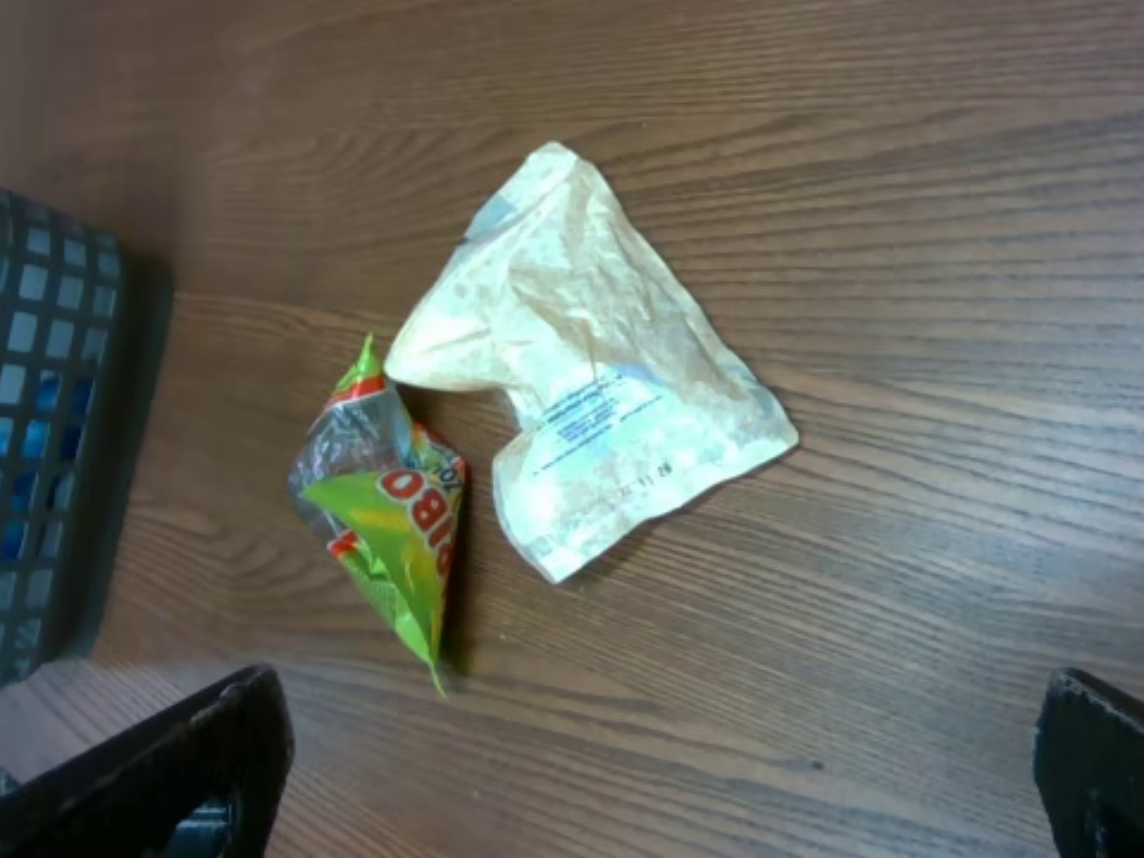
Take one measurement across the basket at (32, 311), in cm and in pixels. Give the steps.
Real size ≈ 33.0 cm
Edge pixels: (35, 206), (35, 668)
Size in the image = 668 − 206 = 462 px
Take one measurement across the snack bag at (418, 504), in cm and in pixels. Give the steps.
Real size ≈ 8.1 cm
Edge pixels: (342, 562), (466, 469)
Size in the image = √((466 − 342)² + (562 − 469)²) = 155 px
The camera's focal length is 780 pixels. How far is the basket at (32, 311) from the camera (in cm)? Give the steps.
Distance from the camera = focal length × real size / size in the image = 780 × 33.0 / 462 = 55.7 cm
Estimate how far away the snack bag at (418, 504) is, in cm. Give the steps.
Distance from the camera = focal length × real size / size in the image = 780 × 8.1 / 155 = 40.8 cm
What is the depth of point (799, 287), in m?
0.350
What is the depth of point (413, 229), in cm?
48.3
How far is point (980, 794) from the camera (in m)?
0.287
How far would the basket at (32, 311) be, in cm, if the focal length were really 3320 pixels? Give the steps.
Distance from the camera = focal length × real size / size in the image = 3320 × 33.0 / 462 = 237.1 cm
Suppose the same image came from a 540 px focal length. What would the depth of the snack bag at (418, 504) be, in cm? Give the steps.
Distance from the camera = focal length × real size / size in the image = 540 × 8.1 / 155 = 28.2 cm
